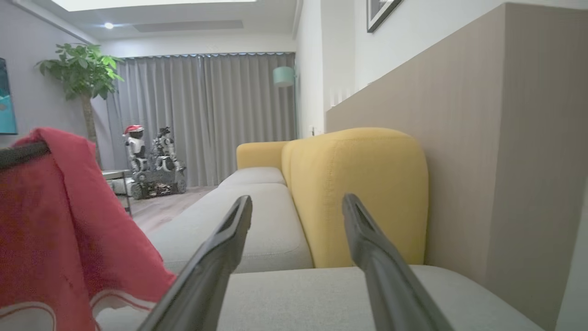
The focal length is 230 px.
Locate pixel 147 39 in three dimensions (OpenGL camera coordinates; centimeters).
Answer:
(-223.9, 220.7, -335.3)

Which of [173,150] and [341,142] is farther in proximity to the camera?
[173,150]

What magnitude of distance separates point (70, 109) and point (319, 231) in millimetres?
3752

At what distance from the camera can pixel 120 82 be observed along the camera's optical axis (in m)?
3.44

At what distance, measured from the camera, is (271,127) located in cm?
373.2

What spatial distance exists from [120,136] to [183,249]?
3.83 metres

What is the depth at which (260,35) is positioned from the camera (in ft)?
11.41

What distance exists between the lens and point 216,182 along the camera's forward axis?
3776 mm

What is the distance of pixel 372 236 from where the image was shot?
0.268 feet

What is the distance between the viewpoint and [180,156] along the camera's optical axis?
12.054ft

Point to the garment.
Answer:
[59,220]

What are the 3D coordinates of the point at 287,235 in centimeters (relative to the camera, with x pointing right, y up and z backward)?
(-2.3, -16.8, -74.5)

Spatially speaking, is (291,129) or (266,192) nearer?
(266,192)

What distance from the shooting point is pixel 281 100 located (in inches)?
145.05

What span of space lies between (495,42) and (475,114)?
138 mm

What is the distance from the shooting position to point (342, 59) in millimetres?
1807

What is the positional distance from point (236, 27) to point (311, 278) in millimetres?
3907

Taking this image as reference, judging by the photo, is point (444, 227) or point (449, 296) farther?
point (444, 227)
